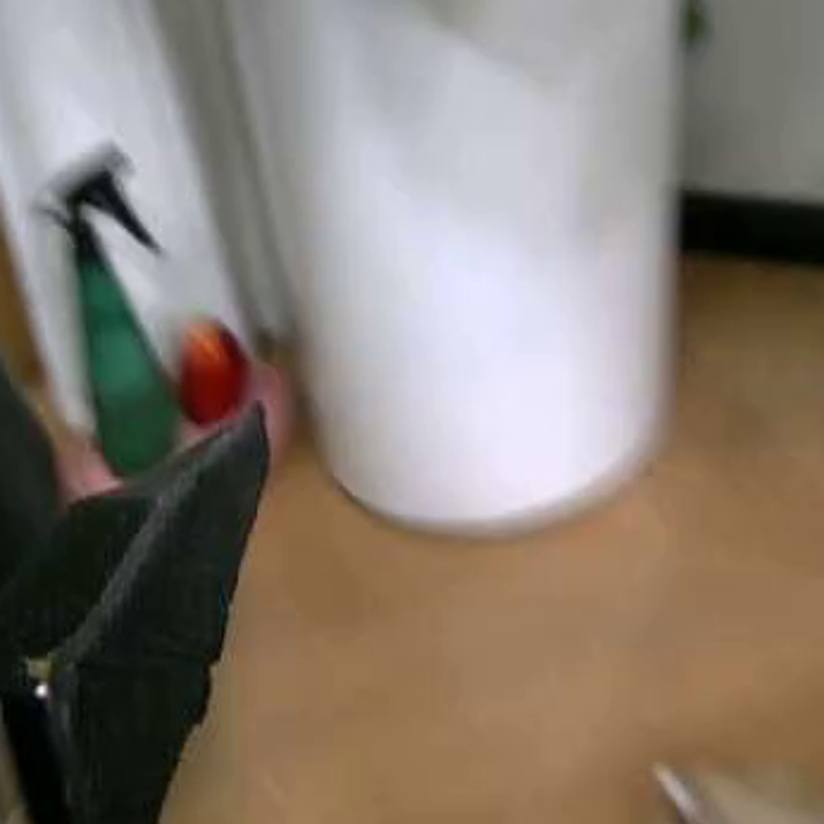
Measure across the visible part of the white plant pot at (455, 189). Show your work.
True span ≈ 32.4 cm
Edges: (270, 189), (670, 189)
Span in the image = 670 - 270 = 400 px
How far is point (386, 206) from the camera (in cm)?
54.1
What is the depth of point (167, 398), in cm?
77.2
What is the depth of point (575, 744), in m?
0.495
